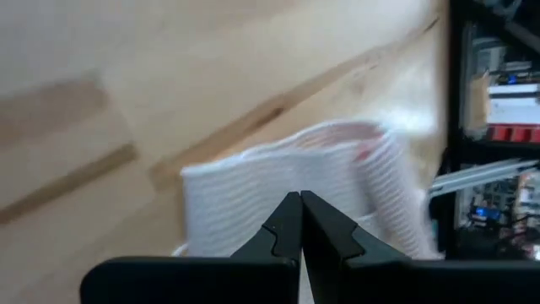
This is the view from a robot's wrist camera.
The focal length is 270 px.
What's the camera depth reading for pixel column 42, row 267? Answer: 7.0 cm
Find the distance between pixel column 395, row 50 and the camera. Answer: 23.8 cm
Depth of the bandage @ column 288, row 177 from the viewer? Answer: 11.6 cm
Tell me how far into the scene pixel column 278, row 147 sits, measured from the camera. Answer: 12.1 cm
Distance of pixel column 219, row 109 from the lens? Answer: 10.7 cm
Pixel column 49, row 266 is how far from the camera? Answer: 7.1 cm
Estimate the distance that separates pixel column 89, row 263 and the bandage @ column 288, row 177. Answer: 7.4 cm
